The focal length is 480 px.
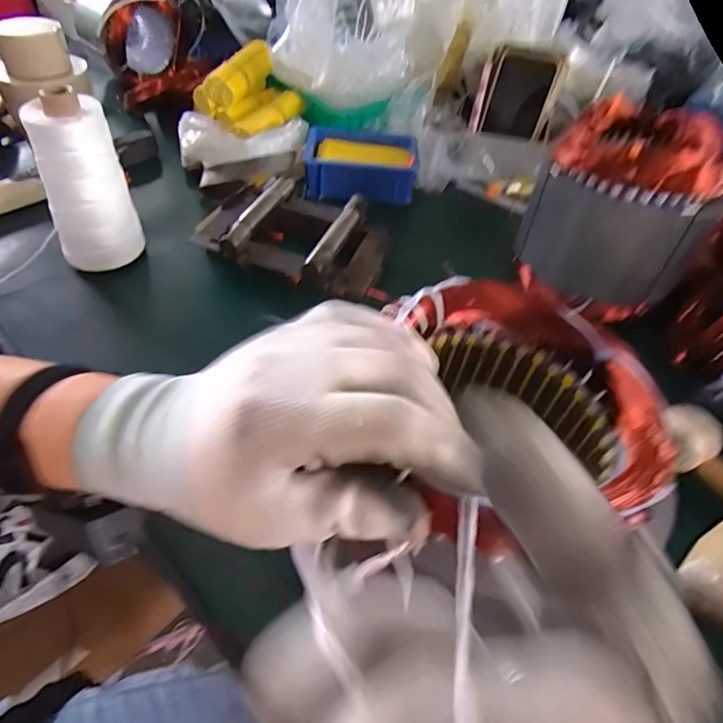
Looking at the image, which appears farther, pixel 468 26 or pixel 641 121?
pixel 468 26

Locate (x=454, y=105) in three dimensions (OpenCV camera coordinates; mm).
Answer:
(152, -424, 787)

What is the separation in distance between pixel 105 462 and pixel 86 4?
100.6cm

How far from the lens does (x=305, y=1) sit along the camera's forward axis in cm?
59.3

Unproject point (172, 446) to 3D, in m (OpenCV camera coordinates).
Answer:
(-0.078, 0.035, 0.195)

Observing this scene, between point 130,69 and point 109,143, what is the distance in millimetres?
477

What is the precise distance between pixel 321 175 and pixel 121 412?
46.6 centimetres

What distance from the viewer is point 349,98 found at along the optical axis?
0.64 metres

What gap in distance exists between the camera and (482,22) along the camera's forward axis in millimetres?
687

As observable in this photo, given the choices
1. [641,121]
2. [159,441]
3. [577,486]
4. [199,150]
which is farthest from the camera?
[199,150]

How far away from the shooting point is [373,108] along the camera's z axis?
0.66 metres

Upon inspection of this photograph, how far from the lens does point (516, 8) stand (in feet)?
2.11

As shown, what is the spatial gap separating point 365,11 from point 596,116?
395 mm

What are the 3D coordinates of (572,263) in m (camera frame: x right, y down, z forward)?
(0.209, -0.100, 0.500)

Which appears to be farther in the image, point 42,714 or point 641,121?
point 641,121

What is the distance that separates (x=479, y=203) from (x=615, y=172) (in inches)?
11.23

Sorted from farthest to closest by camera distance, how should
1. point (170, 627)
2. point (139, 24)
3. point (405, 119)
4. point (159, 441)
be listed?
point (170, 627) > point (139, 24) > point (405, 119) > point (159, 441)

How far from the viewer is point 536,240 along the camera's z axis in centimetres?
50.9

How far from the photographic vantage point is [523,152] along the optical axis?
0.70 m

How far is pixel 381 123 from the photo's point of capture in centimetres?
66.9

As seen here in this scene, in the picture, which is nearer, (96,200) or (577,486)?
(577,486)

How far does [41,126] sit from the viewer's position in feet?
1.23

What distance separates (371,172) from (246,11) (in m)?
0.39
